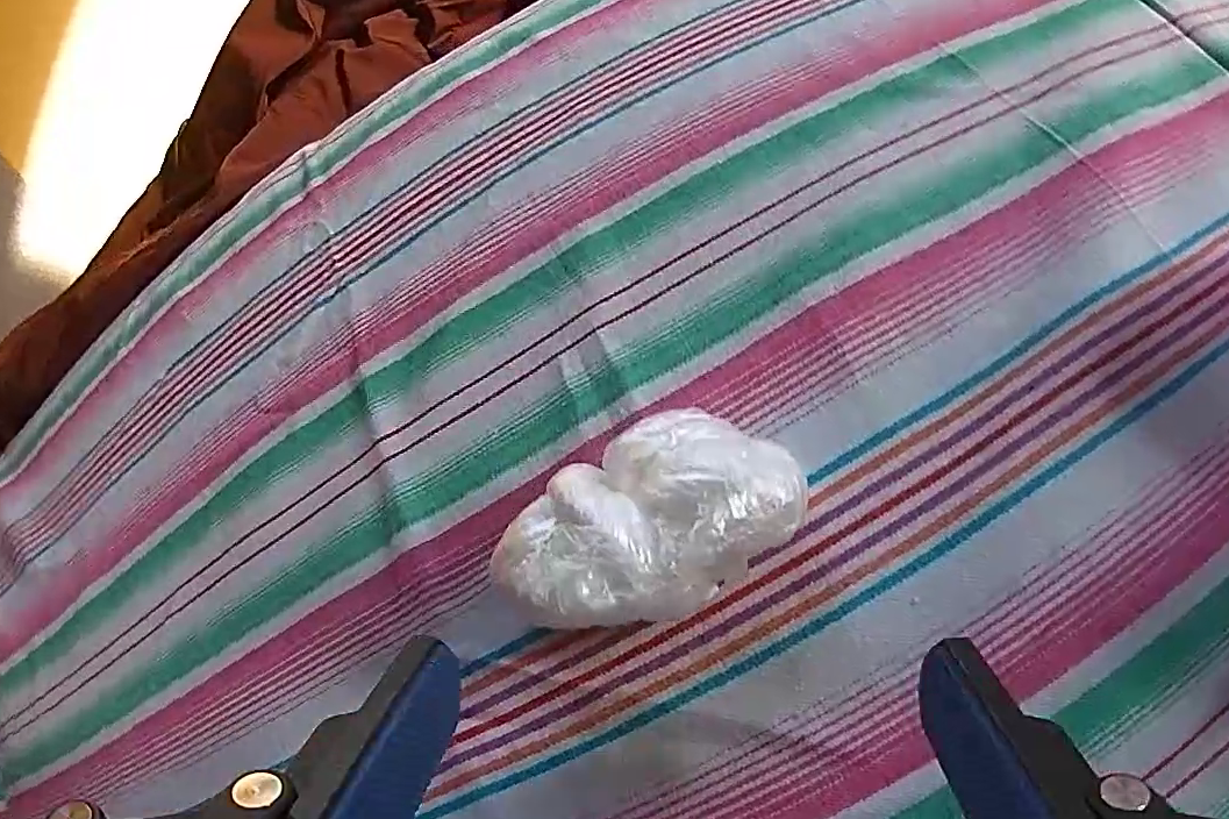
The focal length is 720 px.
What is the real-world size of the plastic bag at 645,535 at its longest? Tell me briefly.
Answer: Around 0.059m long.
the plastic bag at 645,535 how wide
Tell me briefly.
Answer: Around 0.036m, I'd say.
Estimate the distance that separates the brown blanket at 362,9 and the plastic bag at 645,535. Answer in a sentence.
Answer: They're about 0.442m apart.
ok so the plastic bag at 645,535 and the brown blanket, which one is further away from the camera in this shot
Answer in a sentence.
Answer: It's the brown blanket.
